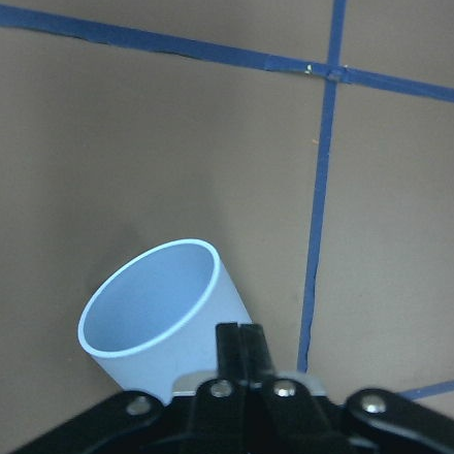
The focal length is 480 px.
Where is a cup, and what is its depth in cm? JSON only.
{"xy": [148, 324], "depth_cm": 23.7}
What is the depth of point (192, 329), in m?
0.18
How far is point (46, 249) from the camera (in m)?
0.25
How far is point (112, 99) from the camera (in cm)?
24.9
